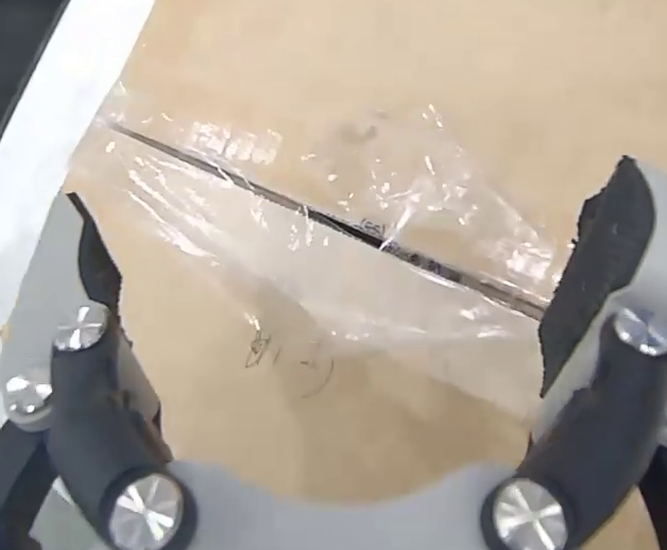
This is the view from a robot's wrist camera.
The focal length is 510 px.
### How far does the camera sit from the tape at (x=344, y=255)? Round it.
around 18 cm

### From the camera, how far is the spot at pixel (x=406, y=132)? Round it.
around 18 cm

### What's the distance between the spot at pixel (x=48, y=289) and the tape at (x=344, y=255)? Round it.
around 11 cm

